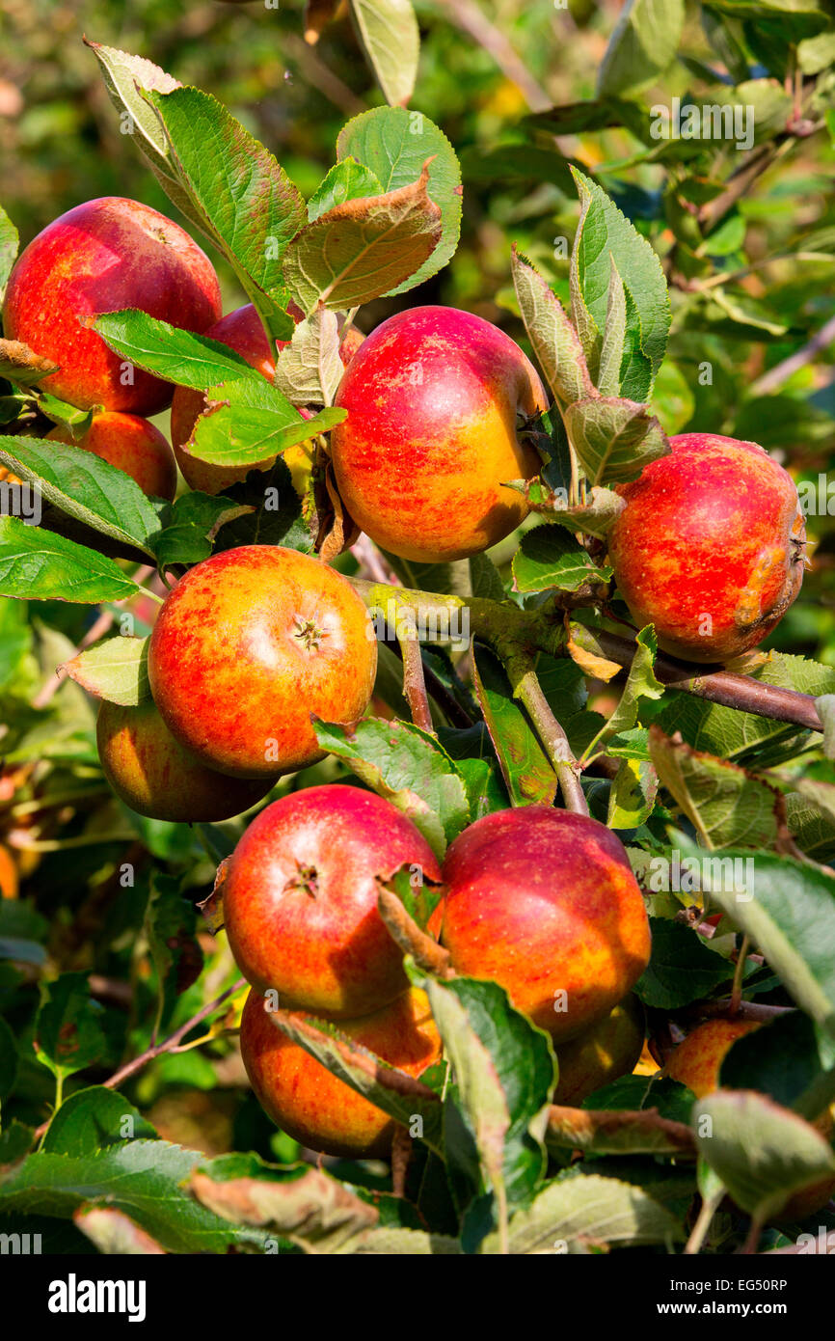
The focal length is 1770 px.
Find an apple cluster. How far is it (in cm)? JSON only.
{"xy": [484, 920], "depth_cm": 44.5}
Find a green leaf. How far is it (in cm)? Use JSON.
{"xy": [241, 196], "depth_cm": 50.2}
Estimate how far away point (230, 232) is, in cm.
50.6
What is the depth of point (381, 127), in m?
0.545
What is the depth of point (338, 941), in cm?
44.1
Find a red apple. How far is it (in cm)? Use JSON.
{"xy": [436, 433], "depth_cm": 49.8}
